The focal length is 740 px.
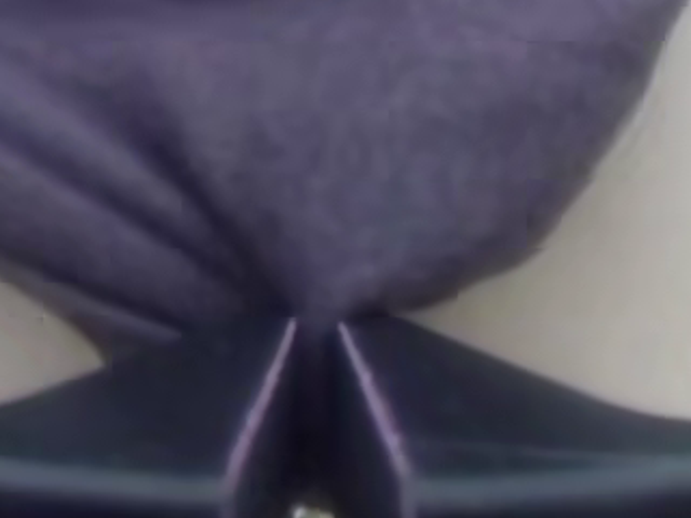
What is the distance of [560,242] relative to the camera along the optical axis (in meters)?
0.21

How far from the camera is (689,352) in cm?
19.4

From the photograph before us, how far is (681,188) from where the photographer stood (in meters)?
0.19

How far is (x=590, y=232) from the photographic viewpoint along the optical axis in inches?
7.93

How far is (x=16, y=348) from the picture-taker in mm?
318

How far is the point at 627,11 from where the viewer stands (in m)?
0.15
